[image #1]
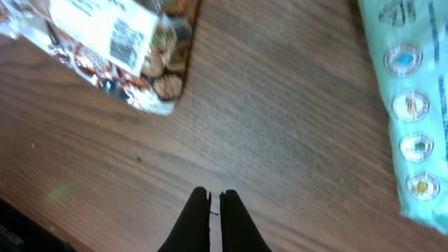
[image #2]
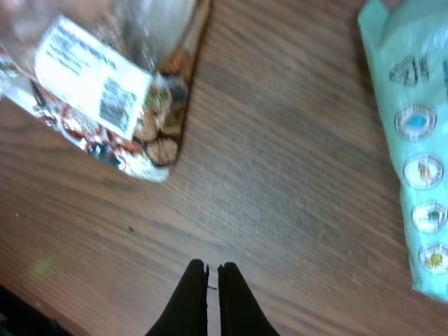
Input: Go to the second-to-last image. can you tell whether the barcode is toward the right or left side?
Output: Left.
